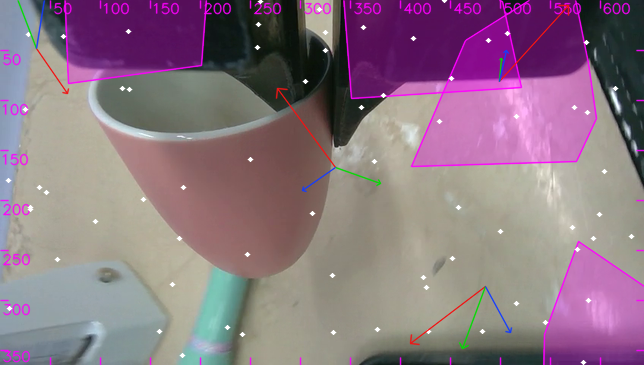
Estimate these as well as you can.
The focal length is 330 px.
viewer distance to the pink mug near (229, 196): 11 centimeters
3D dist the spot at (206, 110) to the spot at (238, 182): 7 centimeters
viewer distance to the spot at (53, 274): 30 centimeters
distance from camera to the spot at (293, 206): 12 centimeters
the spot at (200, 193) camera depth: 10 centimeters
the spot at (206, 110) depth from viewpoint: 16 centimeters
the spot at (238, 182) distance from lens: 10 centimeters
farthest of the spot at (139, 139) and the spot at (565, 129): The spot at (565, 129)
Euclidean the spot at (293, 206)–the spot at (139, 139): 6 centimeters
